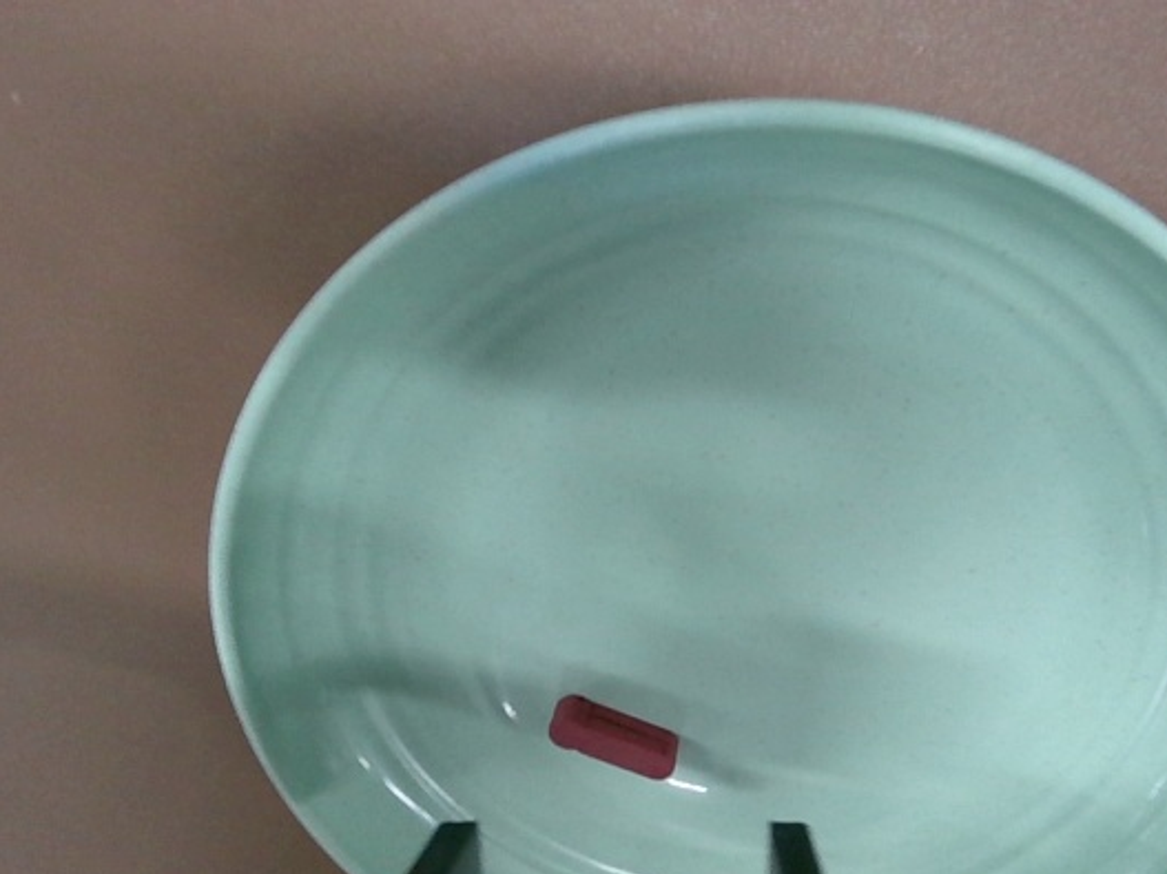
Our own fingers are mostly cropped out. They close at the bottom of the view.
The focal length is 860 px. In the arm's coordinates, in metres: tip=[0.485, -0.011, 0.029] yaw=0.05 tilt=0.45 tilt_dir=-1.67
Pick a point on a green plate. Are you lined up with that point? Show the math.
Green plate: pixel (829, 441)
Where the gripper would land: (635, 765)
Offset right in the picture ≈ 0.038 m
Offset up in the picture ≈ 0.072 m
Picture right, in the arm's axes = (cos(yaw), sin(yaw)) = (cos(0.05), sin(0.05)) = (0.999, 0.050)
Picture up, in the arm's axes = (-sin(yaw), cos(yaw)) = (-0.050, 0.999)
Move = offset right · picture right + offset up · picture up = 0.038 · (0.999, 0.050) + 0.072 · (-0.050, 0.999) = (0.034, 0.074) m
Goal = tip + move = (0.485, -0.011) + (0.034, 0.074) = (0.519, 0.063) m
Length of the move = √(0.034² + 0.074²) = 0.081 m
Lined up (within 0.02 m)? 0.081 ≥ 0.02, so no
